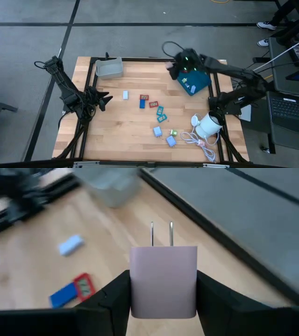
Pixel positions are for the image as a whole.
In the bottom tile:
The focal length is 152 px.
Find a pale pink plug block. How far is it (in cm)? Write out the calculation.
Location: (163, 280)
Edge pixels: (129, 270), (196, 270)
Size in the image = 196 − 129 = 67 px
Actual size ≈ 3.9 cm
Distance from the camera = focal length × actual size / size in the image = 152 × 3.9 / 67 = 8.8 cm
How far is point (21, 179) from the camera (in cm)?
45.4
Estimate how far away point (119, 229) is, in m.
0.416
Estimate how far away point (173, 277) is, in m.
0.088
